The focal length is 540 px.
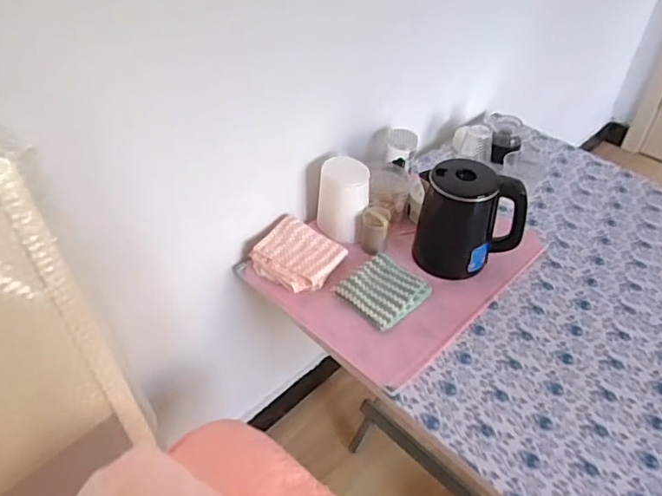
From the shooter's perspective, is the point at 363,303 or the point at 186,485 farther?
the point at 363,303

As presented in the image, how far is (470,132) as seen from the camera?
1.197 metres

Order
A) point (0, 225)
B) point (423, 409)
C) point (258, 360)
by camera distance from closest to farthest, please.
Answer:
point (0, 225)
point (423, 409)
point (258, 360)

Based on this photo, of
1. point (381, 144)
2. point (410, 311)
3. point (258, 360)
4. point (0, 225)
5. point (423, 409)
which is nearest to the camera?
point (0, 225)

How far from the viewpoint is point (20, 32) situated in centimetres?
105.7

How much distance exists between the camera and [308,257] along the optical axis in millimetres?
925

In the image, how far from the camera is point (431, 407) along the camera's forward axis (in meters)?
0.760

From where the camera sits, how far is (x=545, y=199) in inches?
45.89

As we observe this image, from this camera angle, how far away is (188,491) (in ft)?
1.989

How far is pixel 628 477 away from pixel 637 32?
2.391 meters

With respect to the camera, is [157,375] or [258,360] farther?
[258,360]

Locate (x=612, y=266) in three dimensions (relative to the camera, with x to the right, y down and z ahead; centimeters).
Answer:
(52.1, 3.5, 101.2)

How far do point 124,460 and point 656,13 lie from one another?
273.1 cm

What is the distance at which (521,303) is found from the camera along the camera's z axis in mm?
922

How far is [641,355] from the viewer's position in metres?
0.850

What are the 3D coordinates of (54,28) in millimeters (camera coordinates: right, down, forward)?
(-559, -445, 1099)

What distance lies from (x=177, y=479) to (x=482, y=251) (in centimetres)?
60.5

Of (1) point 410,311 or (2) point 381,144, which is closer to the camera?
(1) point 410,311

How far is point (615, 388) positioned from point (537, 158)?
0.655m

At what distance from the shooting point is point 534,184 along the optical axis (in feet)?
3.898

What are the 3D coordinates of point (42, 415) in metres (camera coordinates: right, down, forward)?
(-0.356, 0.208, 0.672)

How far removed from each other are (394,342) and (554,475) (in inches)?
11.01

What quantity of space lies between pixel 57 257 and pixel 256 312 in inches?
29.09
